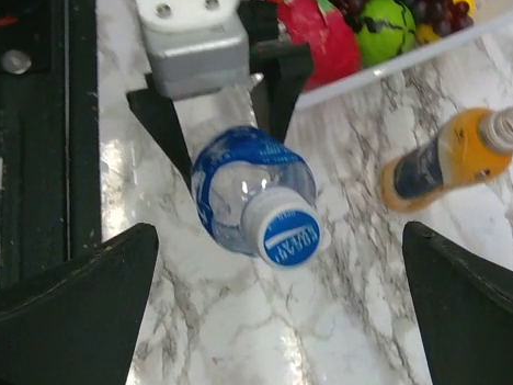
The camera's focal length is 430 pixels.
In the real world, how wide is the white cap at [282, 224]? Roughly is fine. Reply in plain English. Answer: Looks like 3cm.
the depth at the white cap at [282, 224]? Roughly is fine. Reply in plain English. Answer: That's 17cm.
